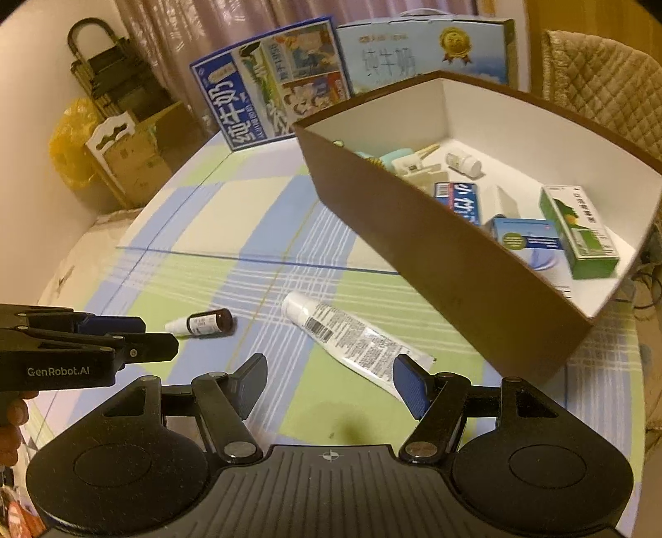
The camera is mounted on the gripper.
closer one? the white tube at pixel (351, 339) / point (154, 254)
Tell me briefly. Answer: The white tube at pixel (351, 339) is in front.
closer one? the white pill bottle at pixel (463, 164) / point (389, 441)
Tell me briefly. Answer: Point (389, 441) is in front.
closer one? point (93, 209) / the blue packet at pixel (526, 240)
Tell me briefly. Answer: The blue packet at pixel (526, 240) is in front.
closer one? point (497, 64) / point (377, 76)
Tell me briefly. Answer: Point (497, 64) is in front.
